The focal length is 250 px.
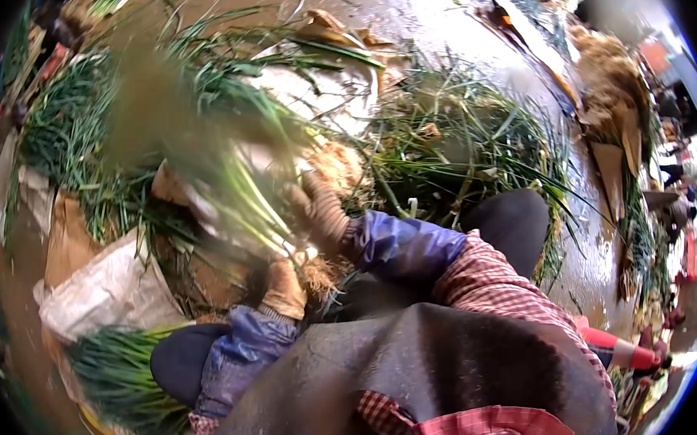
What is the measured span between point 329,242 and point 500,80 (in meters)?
1.150

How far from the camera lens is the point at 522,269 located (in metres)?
0.401

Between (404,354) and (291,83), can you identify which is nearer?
(404,354)

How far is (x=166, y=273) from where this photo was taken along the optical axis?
0.623m

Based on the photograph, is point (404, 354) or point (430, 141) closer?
point (404, 354)

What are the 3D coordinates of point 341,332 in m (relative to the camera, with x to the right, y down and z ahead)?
(-0.008, 0.135, 0.273)

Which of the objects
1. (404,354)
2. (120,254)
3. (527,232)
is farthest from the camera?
(120,254)

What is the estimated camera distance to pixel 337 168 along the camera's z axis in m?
0.642

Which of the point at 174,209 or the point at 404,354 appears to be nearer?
the point at 404,354

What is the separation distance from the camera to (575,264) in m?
0.851

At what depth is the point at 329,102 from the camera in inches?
29.64

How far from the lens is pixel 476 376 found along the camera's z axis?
0.140 m

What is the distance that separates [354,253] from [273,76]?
686 millimetres

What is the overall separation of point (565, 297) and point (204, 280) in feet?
4.923

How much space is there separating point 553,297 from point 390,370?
1125mm

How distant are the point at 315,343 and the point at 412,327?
0.109 metres

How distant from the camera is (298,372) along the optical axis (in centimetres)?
21.7

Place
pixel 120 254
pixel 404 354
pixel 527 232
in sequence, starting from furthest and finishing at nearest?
pixel 120 254 > pixel 527 232 > pixel 404 354

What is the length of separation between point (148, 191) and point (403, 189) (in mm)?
812

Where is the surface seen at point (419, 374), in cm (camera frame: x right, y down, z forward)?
(6.0, 13.1, 17.3)

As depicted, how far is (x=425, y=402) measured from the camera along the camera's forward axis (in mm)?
144

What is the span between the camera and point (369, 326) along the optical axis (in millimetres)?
285

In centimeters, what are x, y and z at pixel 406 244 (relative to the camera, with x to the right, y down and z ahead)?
(8.7, 4.1, 36.7)
